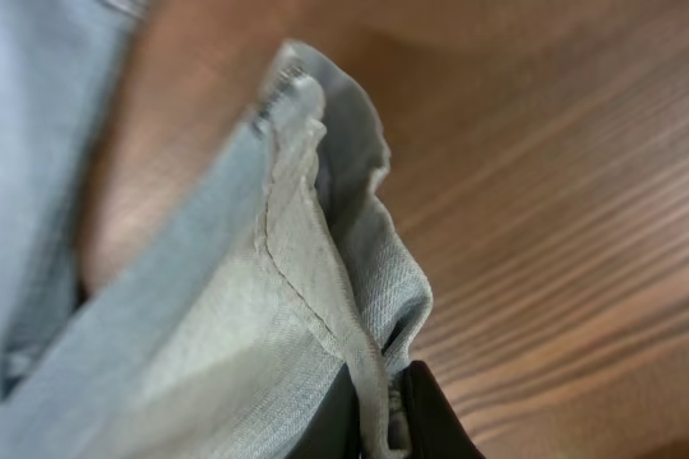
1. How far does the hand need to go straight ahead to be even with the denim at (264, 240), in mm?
It's 130 mm.
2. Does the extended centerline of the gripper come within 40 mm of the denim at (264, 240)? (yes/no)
No
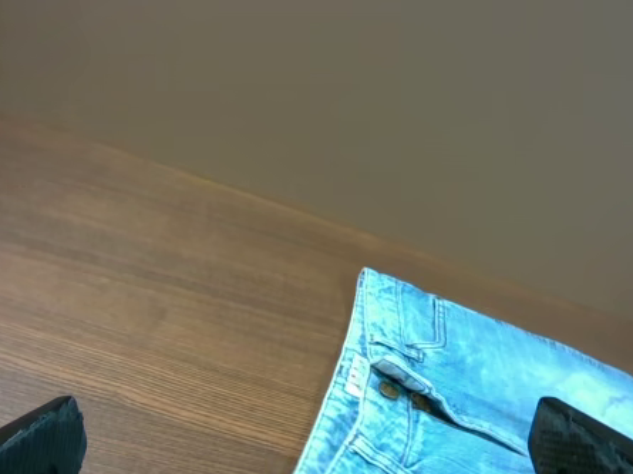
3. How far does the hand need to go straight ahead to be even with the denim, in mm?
It's 152 mm.
